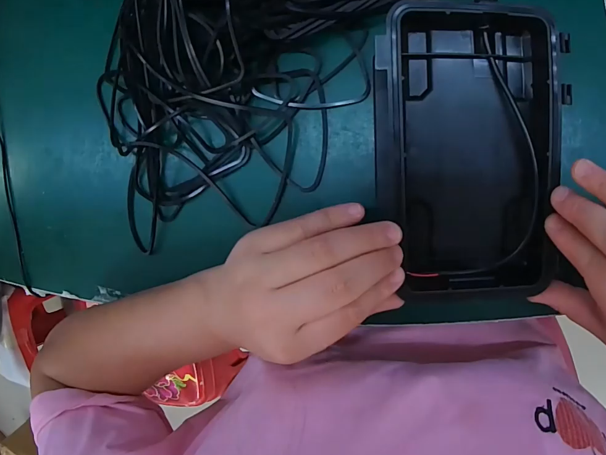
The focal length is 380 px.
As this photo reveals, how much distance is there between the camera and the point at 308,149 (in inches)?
10.47

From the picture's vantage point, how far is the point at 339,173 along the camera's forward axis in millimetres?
263

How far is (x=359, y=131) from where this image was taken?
0.837 feet

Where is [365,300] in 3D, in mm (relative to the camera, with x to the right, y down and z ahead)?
(32, 39, 197)

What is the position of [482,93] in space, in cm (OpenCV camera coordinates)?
(11.0, -8.4, 20.6)

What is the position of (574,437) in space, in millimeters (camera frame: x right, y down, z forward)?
(143, 125, 147)

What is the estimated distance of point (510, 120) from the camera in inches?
8.21

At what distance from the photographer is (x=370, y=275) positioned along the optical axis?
0.189 metres

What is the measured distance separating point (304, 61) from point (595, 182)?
20.9cm

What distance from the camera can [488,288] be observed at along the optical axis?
211 millimetres

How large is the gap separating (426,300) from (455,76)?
0.142m

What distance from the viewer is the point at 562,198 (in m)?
0.173

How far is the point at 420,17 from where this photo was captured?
0.202 meters

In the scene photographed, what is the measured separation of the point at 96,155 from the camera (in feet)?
1.031

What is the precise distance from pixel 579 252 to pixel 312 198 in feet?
0.594

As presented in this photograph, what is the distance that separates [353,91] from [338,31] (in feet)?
0.157
